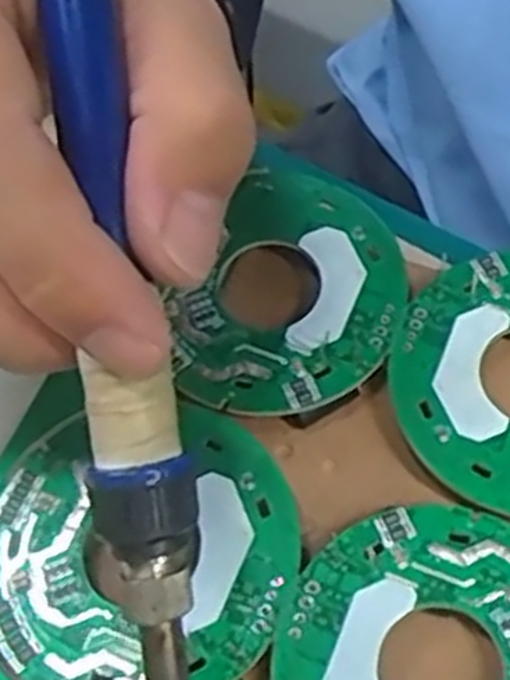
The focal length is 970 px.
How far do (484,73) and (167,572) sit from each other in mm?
229

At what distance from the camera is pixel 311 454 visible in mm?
239

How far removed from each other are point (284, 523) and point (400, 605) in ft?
0.10

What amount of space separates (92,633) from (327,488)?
0.06 metres

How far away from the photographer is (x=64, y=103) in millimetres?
178

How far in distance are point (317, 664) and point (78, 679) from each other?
0.163ft

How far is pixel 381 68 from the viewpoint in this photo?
19.66 inches

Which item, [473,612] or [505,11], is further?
[505,11]

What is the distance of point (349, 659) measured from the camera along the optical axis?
0.675ft

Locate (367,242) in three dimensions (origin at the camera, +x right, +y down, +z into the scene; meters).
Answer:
(0.029, -0.025, 0.251)

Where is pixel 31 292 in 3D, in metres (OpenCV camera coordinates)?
(-0.036, -0.008, 0.160)

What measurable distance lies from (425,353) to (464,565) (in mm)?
52

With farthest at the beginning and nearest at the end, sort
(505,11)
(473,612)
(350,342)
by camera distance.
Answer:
(505,11)
(350,342)
(473,612)

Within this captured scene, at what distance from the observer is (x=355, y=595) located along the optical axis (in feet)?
0.69

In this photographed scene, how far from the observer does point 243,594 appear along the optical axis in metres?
0.21

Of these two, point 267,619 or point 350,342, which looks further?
point 350,342

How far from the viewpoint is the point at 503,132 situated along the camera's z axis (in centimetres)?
34.0

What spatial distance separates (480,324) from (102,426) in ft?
0.34

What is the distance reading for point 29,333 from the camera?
178mm

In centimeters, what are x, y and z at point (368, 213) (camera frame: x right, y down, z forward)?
(3.0, -3.4, 25.6)

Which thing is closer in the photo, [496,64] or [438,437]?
[438,437]

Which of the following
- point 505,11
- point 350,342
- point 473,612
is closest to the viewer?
point 473,612

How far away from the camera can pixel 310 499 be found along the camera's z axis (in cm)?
23.4
